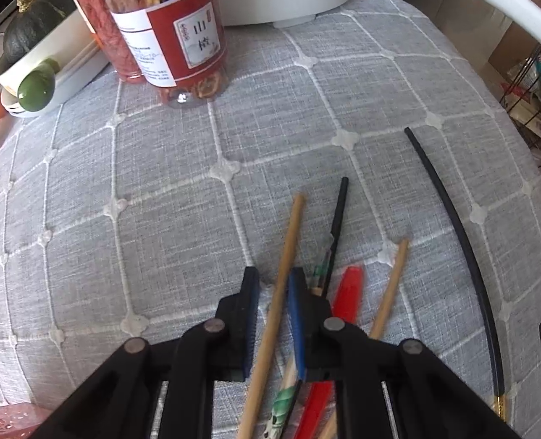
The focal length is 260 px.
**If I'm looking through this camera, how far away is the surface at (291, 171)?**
13.7 centimeters

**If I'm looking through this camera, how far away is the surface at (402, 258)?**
12.1 centimeters

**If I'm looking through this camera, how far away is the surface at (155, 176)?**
13.9 centimeters

